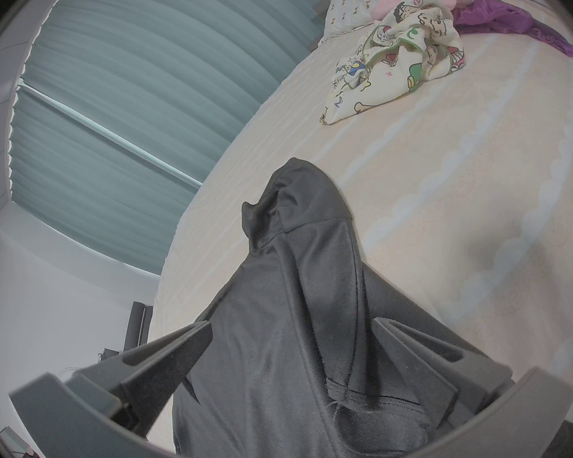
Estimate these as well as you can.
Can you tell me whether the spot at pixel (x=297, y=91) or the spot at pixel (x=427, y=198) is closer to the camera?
spot at pixel (x=427, y=198)

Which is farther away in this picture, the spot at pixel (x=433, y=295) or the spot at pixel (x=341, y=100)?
spot at pixel (x=341, y=100)

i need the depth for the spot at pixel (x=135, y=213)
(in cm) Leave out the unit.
146.1

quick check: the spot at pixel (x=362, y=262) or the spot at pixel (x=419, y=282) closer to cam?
spot at pixel (x=419, y=282)

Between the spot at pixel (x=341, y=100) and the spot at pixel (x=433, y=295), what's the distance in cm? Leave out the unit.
27.4

